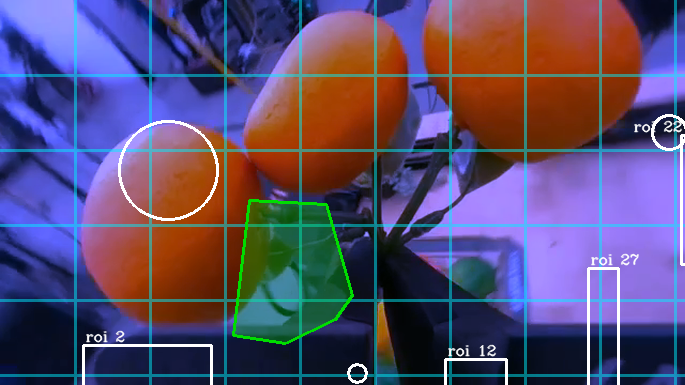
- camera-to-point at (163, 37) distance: 3.76 m
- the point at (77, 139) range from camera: 3.46 m
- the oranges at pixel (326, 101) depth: 0.09 m
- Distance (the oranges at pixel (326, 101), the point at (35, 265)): 3.37 m
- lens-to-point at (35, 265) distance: 2.52 m
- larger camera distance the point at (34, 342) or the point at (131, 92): the point at (131, 92)
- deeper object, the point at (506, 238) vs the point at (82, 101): the point at (82, 101)
